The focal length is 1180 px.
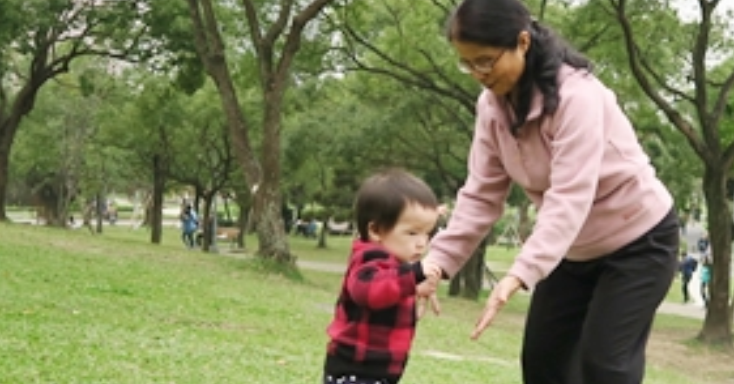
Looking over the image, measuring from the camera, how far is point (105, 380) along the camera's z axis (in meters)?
6.48

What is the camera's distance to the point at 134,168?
153 ft

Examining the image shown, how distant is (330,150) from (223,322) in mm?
18815

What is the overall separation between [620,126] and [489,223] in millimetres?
556

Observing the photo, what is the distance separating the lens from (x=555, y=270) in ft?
12.3

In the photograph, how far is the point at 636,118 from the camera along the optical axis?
24.5m

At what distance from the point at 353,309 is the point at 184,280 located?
10813mm

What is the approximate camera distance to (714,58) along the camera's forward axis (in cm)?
2448

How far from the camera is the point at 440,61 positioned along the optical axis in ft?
82.1

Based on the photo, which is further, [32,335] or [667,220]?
[32,335]

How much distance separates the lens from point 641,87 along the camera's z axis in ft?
72.7

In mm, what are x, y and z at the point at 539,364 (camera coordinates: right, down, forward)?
(569, 572, 3871)

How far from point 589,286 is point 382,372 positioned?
743 mm

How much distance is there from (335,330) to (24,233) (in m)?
18.6

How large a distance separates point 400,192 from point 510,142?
17.1 inches

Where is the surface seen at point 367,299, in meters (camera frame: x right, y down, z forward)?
(0.00, 0.32, 3.51)

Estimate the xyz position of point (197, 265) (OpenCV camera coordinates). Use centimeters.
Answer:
(-244, 109, 1796)

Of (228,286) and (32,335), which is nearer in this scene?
(32,335)

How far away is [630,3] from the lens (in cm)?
2116

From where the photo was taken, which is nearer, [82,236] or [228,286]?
[228,286]

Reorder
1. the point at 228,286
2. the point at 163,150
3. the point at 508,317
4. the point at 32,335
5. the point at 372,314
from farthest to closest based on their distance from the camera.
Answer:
1. the point at 163,150
2. the point at 508,317
3. the point at 228,286
4. the point at 32,335
5. the point at 372,314

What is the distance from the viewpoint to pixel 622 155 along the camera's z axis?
144 inches

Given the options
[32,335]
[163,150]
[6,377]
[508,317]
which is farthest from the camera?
[163,150]
